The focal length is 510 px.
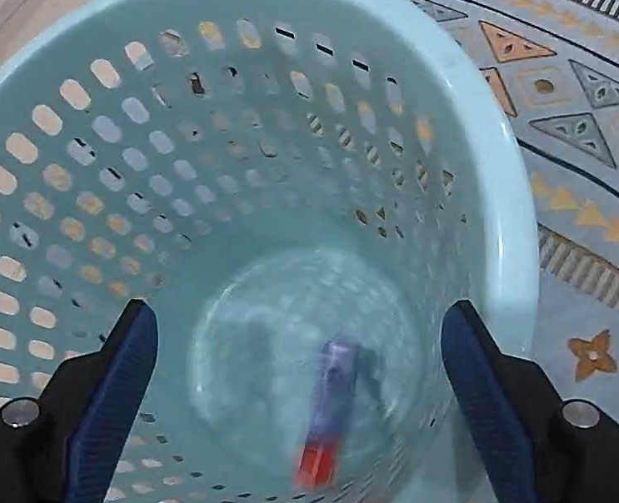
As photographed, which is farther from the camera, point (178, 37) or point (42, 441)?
point (178, 37)

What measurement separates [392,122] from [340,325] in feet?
0.543

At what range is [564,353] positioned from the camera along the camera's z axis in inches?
13.39

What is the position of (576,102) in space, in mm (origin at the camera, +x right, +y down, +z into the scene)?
(239, -126, 398)

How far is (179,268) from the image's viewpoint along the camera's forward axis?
351mm

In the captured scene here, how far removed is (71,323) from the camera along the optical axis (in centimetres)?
28.7

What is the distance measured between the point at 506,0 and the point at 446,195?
39.6 centimetres

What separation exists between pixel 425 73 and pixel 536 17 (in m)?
0.382

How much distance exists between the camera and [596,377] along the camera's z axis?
0.327 metres

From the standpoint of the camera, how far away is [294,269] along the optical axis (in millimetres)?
353

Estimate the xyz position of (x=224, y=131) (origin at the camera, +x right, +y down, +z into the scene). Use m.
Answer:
(-0.050, -0.070, 0.294)

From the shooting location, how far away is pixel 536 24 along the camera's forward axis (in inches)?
17.05

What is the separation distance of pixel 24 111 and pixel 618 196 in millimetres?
423

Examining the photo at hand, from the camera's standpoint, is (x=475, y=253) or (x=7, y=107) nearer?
(x=475, y=253)

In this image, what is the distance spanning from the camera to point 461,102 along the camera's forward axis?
0.466ft

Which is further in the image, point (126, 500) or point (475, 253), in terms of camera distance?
point (126, 500)

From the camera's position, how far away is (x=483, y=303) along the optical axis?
124 mm

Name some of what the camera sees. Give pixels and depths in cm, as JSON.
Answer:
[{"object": "small blurred red-and-blue packet", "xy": [326, 416], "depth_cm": 30.6}]
